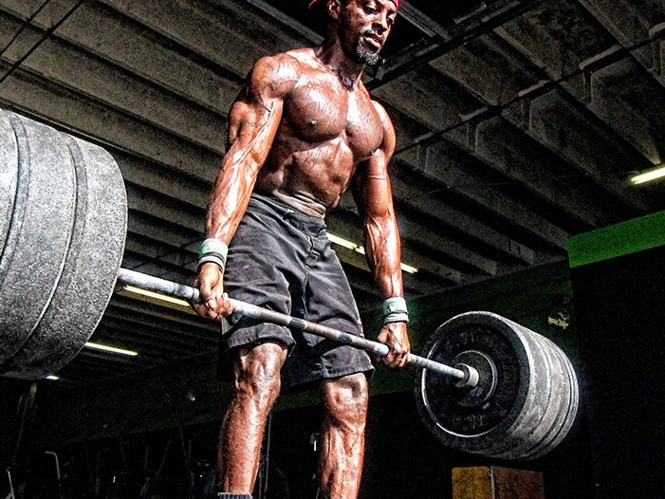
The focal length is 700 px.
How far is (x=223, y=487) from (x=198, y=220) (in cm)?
501

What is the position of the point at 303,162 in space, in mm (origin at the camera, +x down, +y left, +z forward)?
(-243, 82, 1940)

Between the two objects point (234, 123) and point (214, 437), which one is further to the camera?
point (214, 437)

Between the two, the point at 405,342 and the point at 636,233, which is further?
the point at 636,233

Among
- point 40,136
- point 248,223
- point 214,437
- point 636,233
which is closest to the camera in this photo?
point 40,136

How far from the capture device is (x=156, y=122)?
188 inches

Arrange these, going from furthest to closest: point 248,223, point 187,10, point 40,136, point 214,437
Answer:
point 214,437, point 187,10, point 248,223, point 40,136

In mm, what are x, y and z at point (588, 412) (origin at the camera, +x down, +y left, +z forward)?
(1355, -2140, 5860)

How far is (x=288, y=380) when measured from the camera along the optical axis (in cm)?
187

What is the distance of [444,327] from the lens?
8.62 ft

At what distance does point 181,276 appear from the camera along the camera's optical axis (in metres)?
7.72

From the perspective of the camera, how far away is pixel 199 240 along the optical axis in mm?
6890

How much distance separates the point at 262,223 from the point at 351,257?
549cm

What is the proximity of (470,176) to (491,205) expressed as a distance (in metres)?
0.36

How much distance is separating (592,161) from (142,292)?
16.8 feet

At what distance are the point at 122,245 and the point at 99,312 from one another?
14cm

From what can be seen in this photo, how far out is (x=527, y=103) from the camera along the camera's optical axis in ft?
16.2

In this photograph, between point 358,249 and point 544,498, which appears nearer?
point 544,498

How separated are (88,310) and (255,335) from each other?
472 millimetres

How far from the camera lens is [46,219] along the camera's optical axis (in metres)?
1.23

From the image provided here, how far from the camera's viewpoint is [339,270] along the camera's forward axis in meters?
1.96

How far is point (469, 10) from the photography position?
3552 millimetres

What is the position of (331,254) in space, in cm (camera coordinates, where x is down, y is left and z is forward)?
(1, 0, 197)
